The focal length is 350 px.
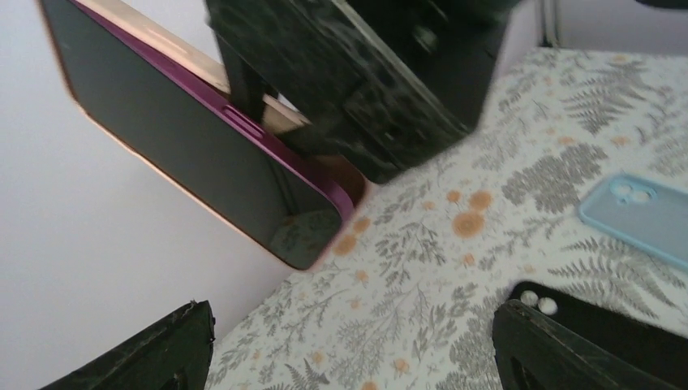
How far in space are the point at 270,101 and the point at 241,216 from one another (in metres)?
0.060

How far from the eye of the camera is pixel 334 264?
0.511m

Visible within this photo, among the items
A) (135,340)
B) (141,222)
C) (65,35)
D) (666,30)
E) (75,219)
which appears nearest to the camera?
(135,340)

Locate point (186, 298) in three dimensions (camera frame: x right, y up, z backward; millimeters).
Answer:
(-213, -140, -468)

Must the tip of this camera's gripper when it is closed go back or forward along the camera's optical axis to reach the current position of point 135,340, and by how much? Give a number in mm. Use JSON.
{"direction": "back", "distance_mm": 26}

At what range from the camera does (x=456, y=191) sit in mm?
499

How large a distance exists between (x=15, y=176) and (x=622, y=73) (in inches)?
29.23

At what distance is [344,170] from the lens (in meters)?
0.129

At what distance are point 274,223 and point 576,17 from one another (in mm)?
683

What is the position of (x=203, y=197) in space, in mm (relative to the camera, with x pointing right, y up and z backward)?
(-69, -2, -171)

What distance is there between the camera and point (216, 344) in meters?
0.513

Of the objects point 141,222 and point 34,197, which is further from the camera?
point 141,222

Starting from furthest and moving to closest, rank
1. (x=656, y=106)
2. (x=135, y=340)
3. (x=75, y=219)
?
(x=656, y=106) → (x=75, y=219) → (x=135, y=340)

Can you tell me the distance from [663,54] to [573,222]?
316 millimetres

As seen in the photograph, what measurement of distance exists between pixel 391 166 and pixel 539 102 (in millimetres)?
574

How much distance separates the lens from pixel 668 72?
0.467m

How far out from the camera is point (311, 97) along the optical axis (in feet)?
0.199

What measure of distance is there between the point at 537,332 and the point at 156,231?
42.8cm

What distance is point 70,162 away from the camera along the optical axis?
337 mm

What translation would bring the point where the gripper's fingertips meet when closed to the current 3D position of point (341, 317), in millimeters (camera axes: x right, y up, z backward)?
(-6, -122, -353)

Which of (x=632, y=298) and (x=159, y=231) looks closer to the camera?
(x=632, y=298)

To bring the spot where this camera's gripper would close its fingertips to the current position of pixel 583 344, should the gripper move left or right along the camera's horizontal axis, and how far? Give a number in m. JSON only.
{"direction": "right", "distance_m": 0.044}

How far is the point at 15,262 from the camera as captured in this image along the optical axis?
34.6 cm

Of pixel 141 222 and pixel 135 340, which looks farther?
pixel 141 222

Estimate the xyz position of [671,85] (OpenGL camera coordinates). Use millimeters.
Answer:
(422, 140, -451)

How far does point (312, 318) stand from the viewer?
46.6 centimetres

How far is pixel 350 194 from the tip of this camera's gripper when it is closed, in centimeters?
4.8
